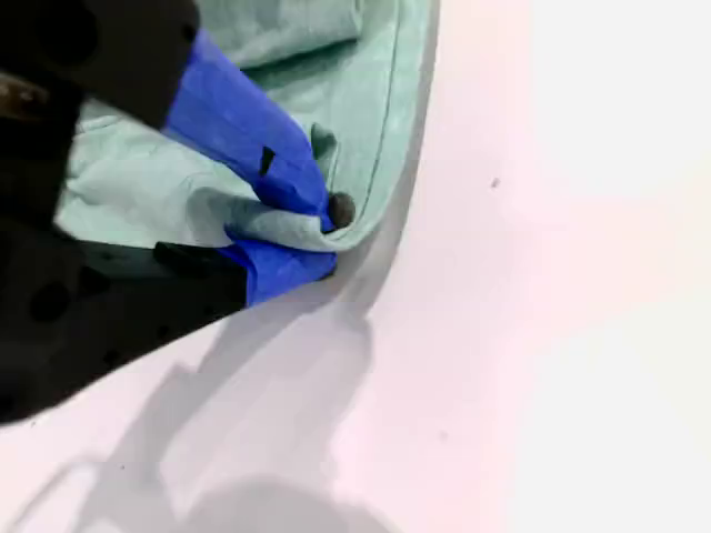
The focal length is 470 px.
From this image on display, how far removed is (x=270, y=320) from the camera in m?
0.158

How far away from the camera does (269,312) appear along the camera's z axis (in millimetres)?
160

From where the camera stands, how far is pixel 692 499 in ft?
0.337

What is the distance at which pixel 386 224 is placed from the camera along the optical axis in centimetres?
15.7

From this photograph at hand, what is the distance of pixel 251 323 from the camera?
0.160 meters

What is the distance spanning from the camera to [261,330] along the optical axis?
158 mm

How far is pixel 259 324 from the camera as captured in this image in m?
0.159
